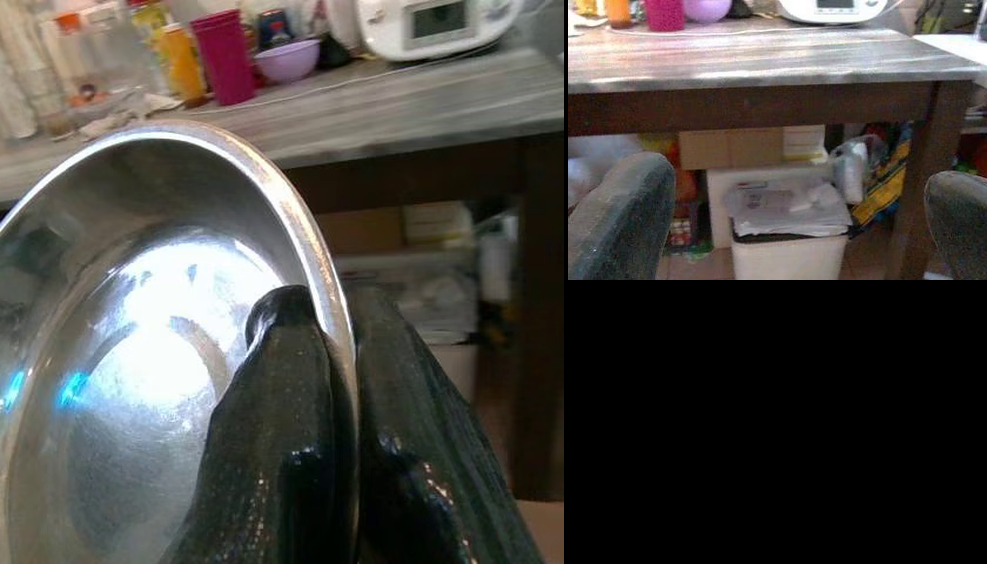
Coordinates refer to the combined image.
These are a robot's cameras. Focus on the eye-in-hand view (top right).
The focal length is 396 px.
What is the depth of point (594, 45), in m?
0.735
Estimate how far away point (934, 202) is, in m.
0.097
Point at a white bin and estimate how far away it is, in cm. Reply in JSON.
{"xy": [785, 242], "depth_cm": 96.5}
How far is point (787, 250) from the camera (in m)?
0.980
